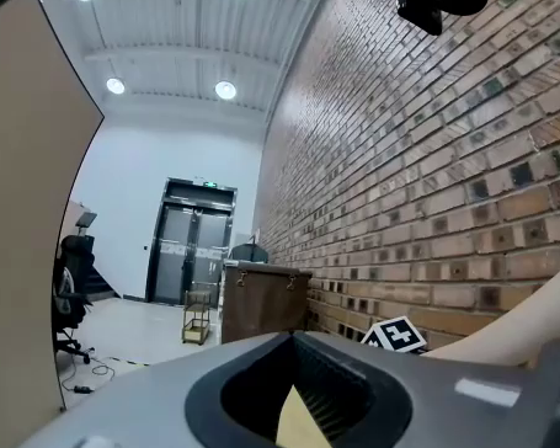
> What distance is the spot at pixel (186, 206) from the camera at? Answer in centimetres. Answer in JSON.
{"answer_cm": 427.3}
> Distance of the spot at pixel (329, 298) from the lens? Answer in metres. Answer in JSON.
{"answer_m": 0.815}
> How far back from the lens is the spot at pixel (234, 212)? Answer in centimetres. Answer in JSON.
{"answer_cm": 453.1}
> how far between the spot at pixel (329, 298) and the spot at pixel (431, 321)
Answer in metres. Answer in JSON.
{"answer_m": 0.511}
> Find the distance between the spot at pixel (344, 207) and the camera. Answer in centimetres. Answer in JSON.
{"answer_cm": 84.8}
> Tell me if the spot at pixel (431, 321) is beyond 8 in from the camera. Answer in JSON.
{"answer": true}
